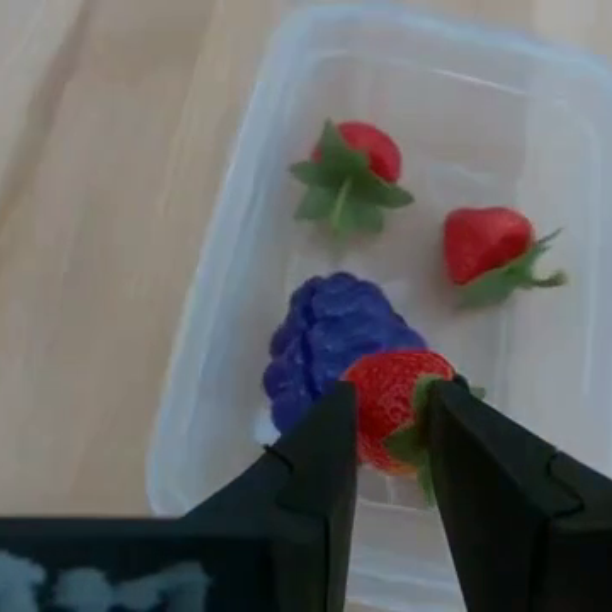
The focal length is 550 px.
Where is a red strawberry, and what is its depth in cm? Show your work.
Position in the image: (393, 374)
Opposite edges: (381, 469), (404, 350)
Size in the image = √((404 − 381)² + (469 − 350)²) = 121 px
Actual size ≈ 2.3 cm
Depth = focal length × actual size / size in the image = 550 × 2.3 / 121 = 10.5 cm
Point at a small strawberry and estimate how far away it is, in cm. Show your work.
Position in the image: (495, 249)
Opposite edges: (446, 259), (548, 247)
Size in the image = √((548 − 446)² + (259 − 247)²) = 103 px
Actual size ≈ 3.5 cm
Depth = focal length × actual size / size in the image = 550 × 3.5 / 103 = 18.7 cm
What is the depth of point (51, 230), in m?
0.202
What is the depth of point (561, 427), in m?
0.197
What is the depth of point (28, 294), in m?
0.194
